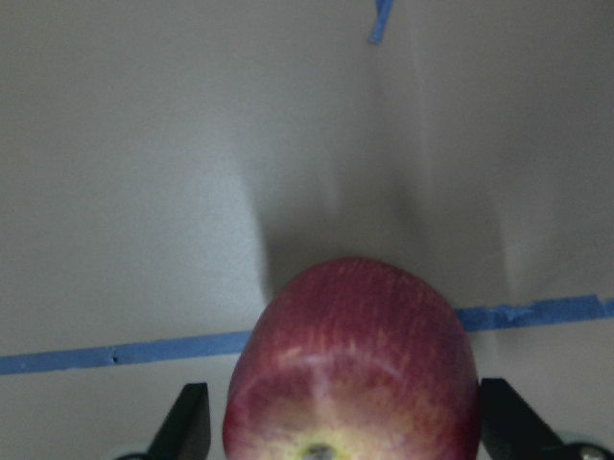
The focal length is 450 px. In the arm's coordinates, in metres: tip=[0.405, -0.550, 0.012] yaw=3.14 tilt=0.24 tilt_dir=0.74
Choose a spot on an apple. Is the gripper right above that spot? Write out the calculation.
Apple: pixel (355, 369)
Spot straight below the gripper: (346, 365)
Offset right in the image ≈ 0.008 m
Offset up in the image ≈ 0.037 m
Image right, in the arm's axes = (cos(yaw), sin(yaw)) = (cos(3.14), sin(3.14)) = (-1.000, 0.002)
Image up, in the arm's axes = (-sin(yaw), cos(yaw)) = (-0.002, -1.000)
Move = offset right × image right + offset up × image up = 0.008 × (-1.000, 0.002) + 0.037 × (-0.002, -1.000) = (-0.008, -0.037) m
Target = tip + move = (0.405, -0.550) + (-0.008, -0.037) = (0.397, -0.587) m
Length of the move = √((-0.008)² + (-0.037)²) = 0.038 m
Lined up (within 0.02 m)? 0.038 ≥ 0.02, so no
